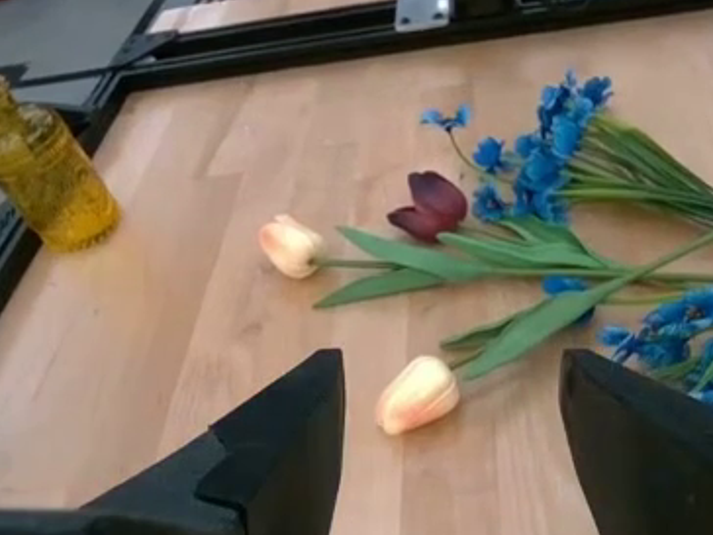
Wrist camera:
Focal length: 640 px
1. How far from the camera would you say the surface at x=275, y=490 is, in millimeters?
66 mm
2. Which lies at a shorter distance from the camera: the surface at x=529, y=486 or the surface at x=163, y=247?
the surface at x=529, y=486
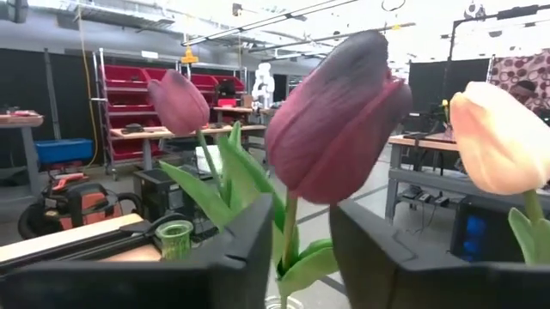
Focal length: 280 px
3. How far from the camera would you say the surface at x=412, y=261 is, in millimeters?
58 mm
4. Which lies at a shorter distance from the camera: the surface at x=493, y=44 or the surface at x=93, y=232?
the surface at x=93, y=232
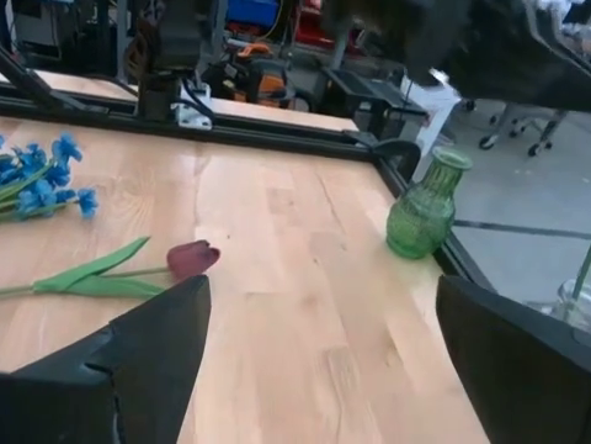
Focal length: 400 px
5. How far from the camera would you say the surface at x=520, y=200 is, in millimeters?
2832 mm
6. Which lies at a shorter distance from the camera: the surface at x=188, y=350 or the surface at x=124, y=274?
the surface at x=188, y=350
